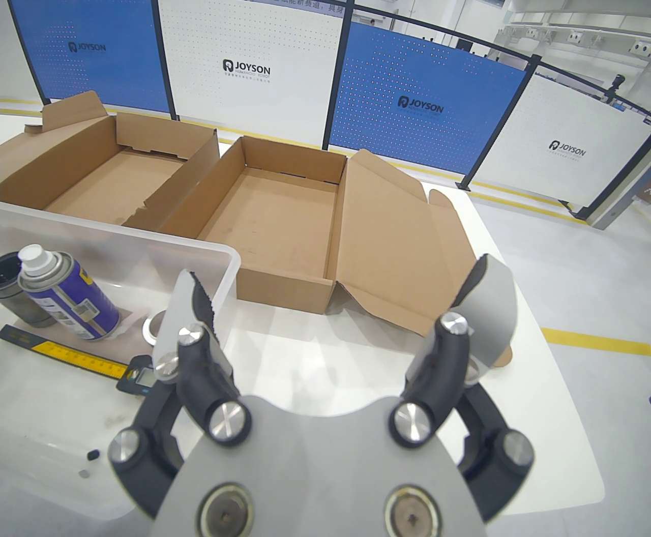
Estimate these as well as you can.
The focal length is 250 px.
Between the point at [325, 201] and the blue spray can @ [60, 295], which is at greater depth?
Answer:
The point at [325, 201].
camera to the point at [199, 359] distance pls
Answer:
0.07 metres.
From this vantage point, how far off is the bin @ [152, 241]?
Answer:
0.23 metres.
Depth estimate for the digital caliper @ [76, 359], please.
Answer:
0.22 metres.
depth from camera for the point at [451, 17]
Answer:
2.12 metres.
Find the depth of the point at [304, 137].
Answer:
2.33 metres.
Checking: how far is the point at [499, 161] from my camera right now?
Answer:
2.23 metres.
